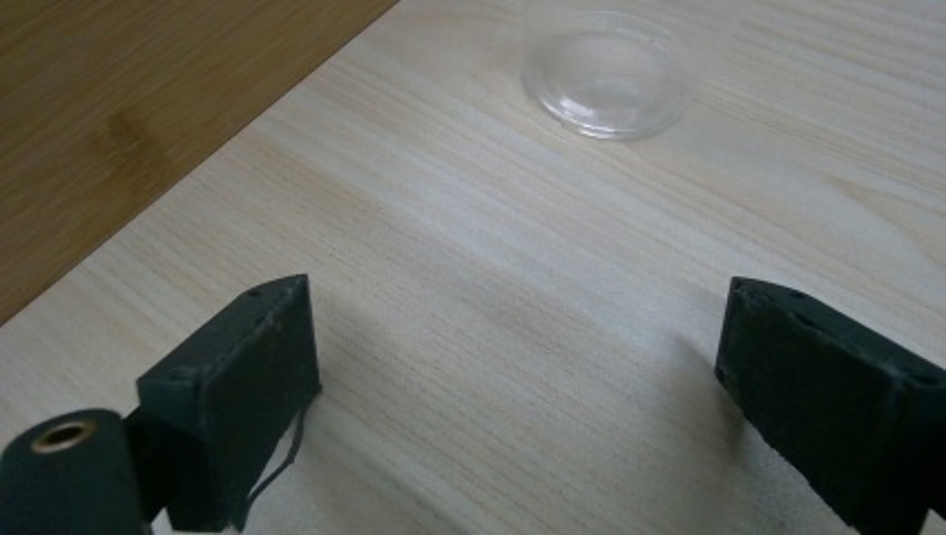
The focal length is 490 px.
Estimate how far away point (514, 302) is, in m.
0.108
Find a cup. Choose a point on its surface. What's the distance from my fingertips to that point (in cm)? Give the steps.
Where the fingertips would meet: at (510, 295), depth ~ 11.2 cm
Cup: at (619, 56), depth ~ 14.2 cm
Forward = object depth - fingertip depth = 14.2 - 11.2 = 3.0 cm
Right of the fingertips ~ 3.5 cm
Down from the fingertips ~ -6.9 cm
Straight-line distance = sqrt(forward**2 + right**2 + down**2) = sqrt(3.0**2 + 3.5**2 + (-6.9)**2) = 8.3 cm
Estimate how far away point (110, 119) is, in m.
0.104
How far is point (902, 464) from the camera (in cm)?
5.6
